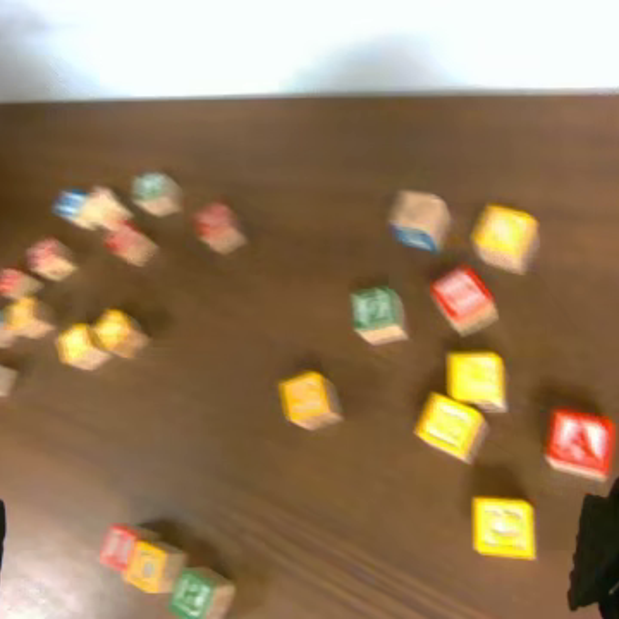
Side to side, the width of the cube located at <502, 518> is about 32 millimetres.
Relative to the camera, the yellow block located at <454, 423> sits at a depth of 354 millimetres.
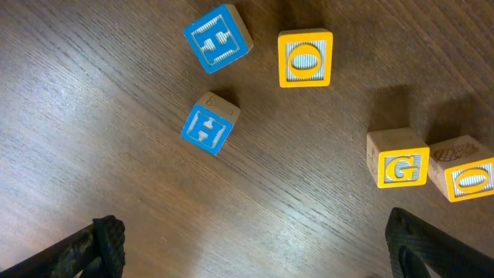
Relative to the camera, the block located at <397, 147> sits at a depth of 164 millimetres.
